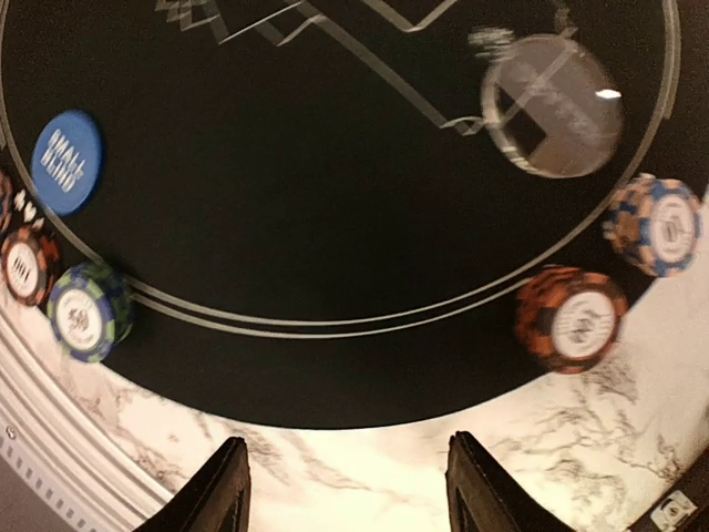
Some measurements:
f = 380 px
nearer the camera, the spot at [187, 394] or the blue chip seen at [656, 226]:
the blue chip seen at [656, 226]
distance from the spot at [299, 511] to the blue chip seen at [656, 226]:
0.211 m
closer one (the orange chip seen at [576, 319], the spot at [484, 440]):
the orange chip seen at [576, 319]
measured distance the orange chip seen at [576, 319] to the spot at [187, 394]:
0.167 m
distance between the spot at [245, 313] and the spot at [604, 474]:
0.215 m
